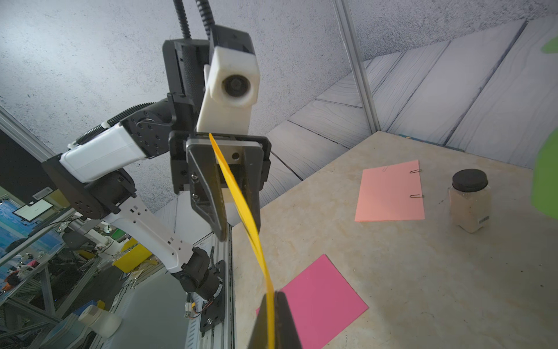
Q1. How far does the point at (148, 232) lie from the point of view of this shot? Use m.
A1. 0.433

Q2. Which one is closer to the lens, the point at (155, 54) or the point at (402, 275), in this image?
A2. point at (402, 275)

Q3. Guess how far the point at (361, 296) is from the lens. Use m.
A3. 0.369

